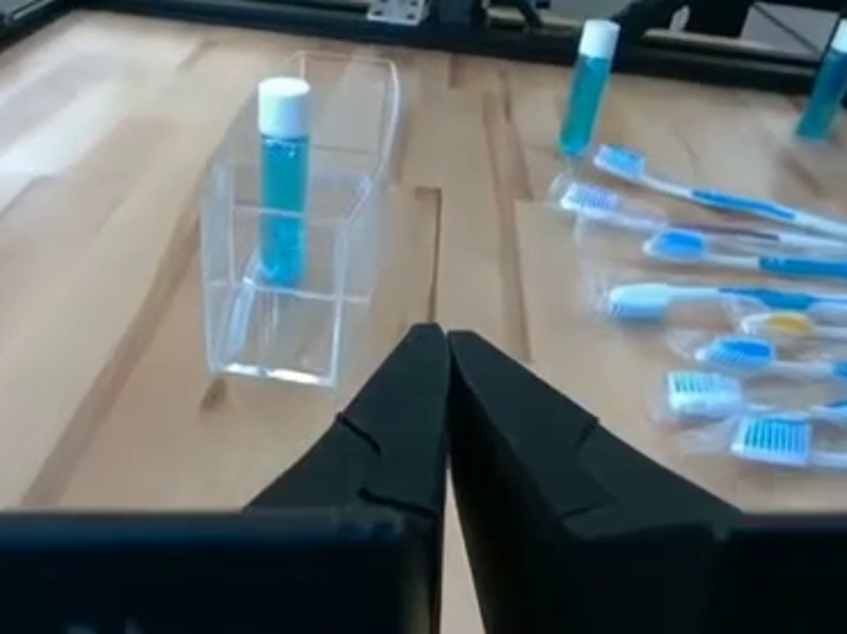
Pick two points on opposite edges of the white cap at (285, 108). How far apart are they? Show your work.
Actual size ≈ 2.7 cm
Edge pixels: (285, 78), (285, 136)
Apparent size = 136 - 78 = 58 px
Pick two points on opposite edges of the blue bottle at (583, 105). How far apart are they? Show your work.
Actual size ≈ 10.4 cm
Edge pixels: (573, 155), (603, 21)
Apparent size = sqrt((603 - 573)^2 + (155 - 21)^2) = 137 px
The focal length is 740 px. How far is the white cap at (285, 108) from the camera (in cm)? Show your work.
Depth = focal length * actual size / apparent size = 740 * 2.7 / 58 = 34.4 cm
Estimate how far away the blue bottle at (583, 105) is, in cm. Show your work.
Depth = focal length * actual size / apparent size = 740 * 10.4 / 137 = 56.2 cm
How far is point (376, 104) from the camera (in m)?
0.66
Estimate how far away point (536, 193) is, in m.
0.51
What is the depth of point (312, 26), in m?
0.81
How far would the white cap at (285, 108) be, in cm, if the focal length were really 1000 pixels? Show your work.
Depth = focal length * actual size / apparent size = 1000 * 2.7 / 58 = 46.6 cm
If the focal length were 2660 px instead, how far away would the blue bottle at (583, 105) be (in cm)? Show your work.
Depth = focal length * actual size / apparent size = 2660 * 10.4 / 137 = 201.9 cm
